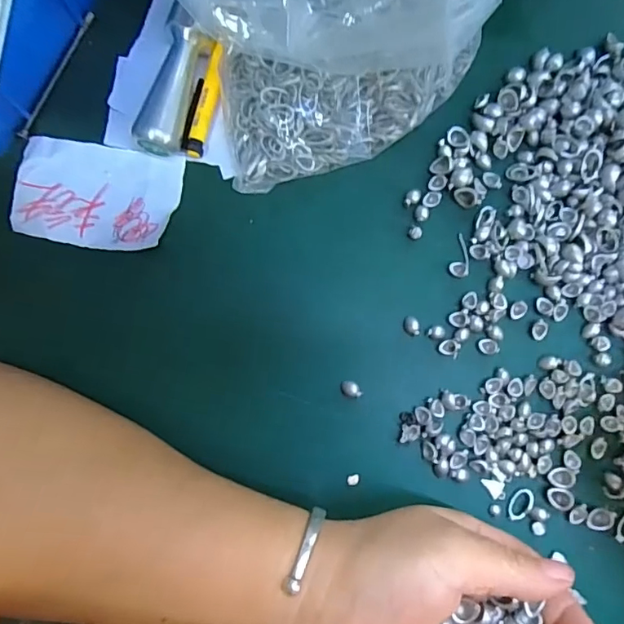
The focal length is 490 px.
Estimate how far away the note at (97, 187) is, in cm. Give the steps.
Edges: (15, 182), (177, 208)
Real size ~ 8.0 cm
Apparent size = sqrt((177 - 15)**2 + (208 - 182)**2) = 164 px
Depth = focal length * real size / apparent size = 490 * 8.0 / 164 = 23.9 cm
